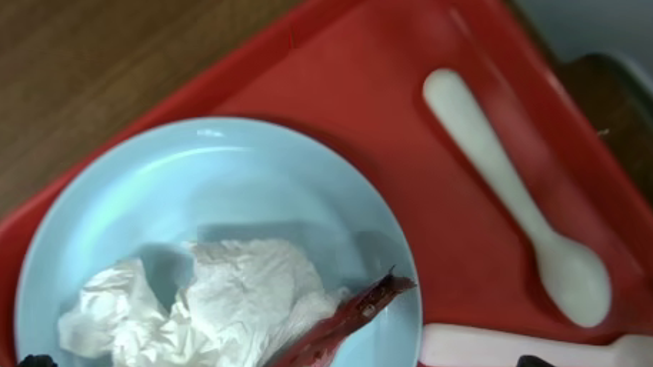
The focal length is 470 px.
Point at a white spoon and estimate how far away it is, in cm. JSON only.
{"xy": [572, 270], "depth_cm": 23.4}
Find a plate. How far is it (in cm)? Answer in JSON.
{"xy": [213, 179], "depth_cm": 22.5}
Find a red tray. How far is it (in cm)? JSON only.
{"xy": [410, 16], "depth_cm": 23.8}
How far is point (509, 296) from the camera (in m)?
0.240
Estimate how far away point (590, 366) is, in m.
0.235
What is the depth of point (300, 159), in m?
0.221
